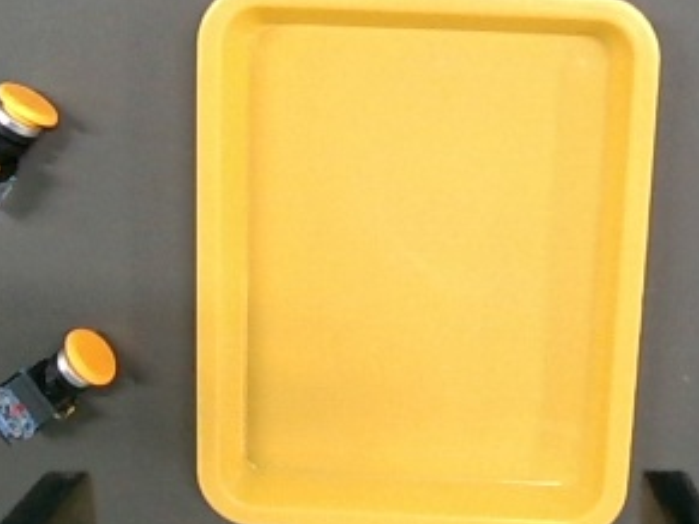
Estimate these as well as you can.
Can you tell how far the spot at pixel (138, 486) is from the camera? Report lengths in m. 0.629 m
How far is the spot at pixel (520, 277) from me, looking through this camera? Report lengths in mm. 570 mm
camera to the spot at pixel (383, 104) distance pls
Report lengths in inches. 21.8 in
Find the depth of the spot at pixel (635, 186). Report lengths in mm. 532 mm
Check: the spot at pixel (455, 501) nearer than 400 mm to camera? no
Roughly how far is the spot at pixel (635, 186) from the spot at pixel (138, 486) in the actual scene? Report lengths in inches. 14.6 in
